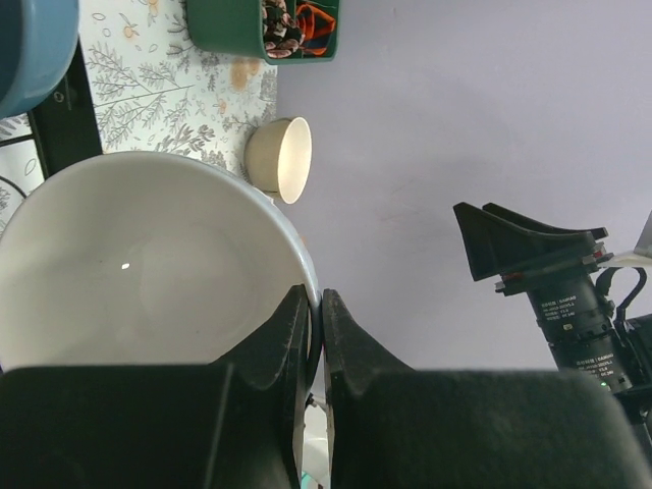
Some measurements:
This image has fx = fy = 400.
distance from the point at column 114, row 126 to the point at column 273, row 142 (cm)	21.1
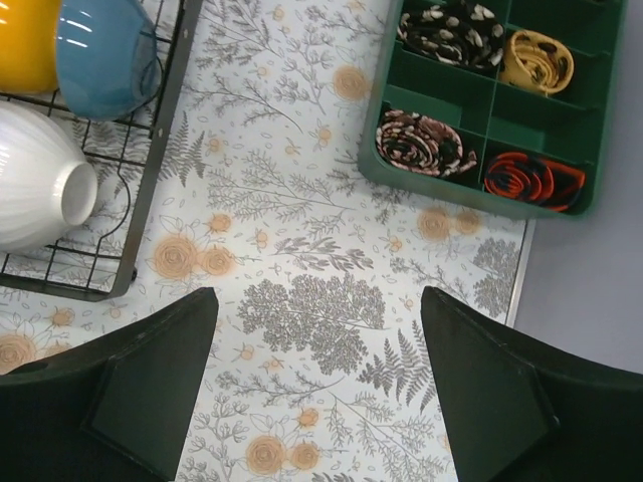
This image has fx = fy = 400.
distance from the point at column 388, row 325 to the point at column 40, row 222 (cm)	32.9
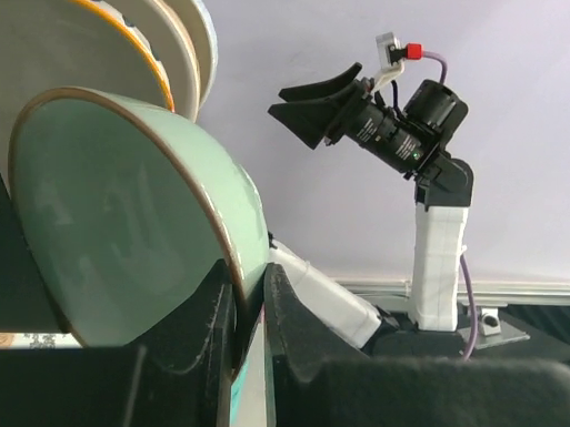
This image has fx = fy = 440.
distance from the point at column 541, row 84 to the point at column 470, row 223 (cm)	29.3
